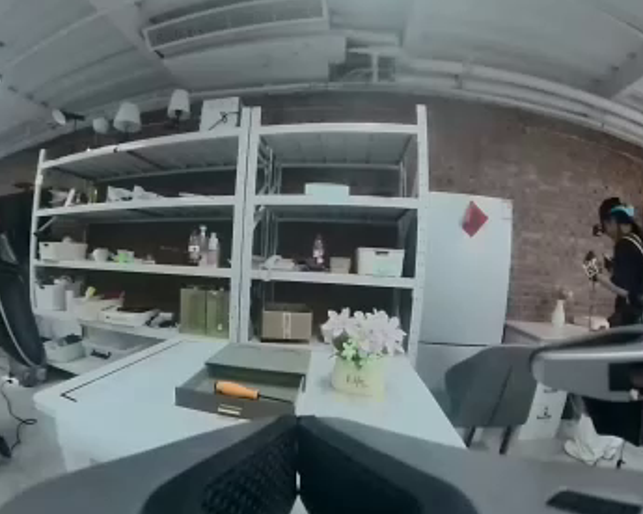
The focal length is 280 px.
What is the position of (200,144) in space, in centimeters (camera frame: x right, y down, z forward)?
(-77.9, -75.9, 169.4)

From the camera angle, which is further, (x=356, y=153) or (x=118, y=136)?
(x=118, y=136)

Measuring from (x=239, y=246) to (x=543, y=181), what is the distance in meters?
2.474

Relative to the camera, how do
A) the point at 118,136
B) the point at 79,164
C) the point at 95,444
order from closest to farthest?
the point at 95,444 < the point at 79,164 < the point at 118,136

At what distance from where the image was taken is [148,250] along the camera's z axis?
2249 mm

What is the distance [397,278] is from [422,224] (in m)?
0.313

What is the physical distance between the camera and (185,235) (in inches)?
87.55

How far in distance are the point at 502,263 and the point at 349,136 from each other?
114.7cm

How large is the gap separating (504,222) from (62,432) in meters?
1.976

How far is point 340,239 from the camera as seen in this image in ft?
7.042

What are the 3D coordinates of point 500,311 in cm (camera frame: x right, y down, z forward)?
(103.8, 29.9, 148.9)

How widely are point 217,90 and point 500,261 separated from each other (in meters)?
2.496

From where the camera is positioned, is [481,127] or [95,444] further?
[481,127]

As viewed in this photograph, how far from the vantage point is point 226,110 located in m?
1.646

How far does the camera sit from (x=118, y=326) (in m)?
1.549

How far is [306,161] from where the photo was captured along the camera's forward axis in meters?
2.116

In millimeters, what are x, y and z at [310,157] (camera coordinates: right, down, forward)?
(-74, -743, 2047)

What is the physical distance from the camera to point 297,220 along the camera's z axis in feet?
7.095

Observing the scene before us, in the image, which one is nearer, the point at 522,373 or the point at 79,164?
the point at 522,373

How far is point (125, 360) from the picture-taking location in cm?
62.4

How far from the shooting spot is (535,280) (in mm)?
2071

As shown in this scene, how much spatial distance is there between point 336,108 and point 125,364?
2312mm

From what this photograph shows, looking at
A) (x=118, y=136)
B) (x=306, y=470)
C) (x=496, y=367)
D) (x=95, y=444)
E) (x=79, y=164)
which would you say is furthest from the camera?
(x=118, y=136)
